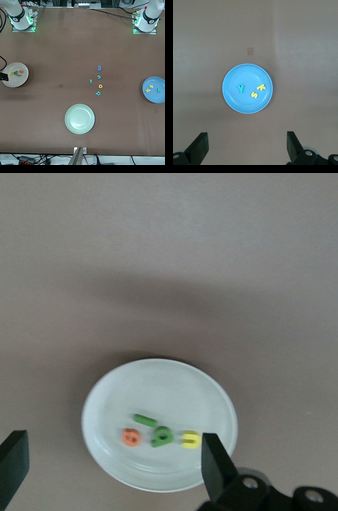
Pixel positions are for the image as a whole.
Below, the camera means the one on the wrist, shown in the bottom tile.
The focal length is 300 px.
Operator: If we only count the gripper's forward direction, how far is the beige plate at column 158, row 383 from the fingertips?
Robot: Looks like 22.0 centimeters.
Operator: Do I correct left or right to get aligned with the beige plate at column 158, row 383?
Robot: For the beige plate at column 158, row 383, it's right.
